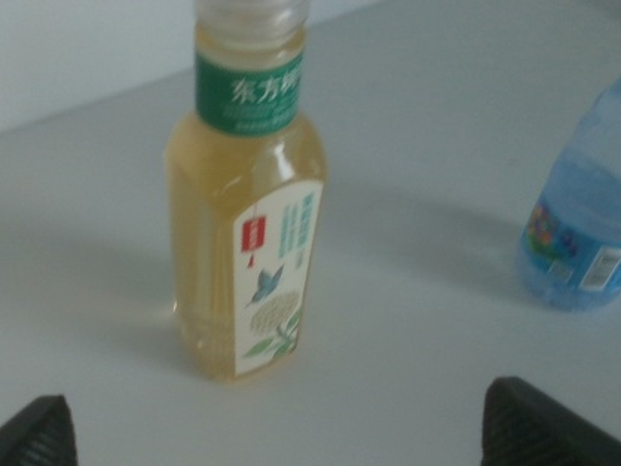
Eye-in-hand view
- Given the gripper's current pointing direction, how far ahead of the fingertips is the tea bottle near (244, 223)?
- 15.7 cm.
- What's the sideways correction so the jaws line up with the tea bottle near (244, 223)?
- 1.2 cm to the left.
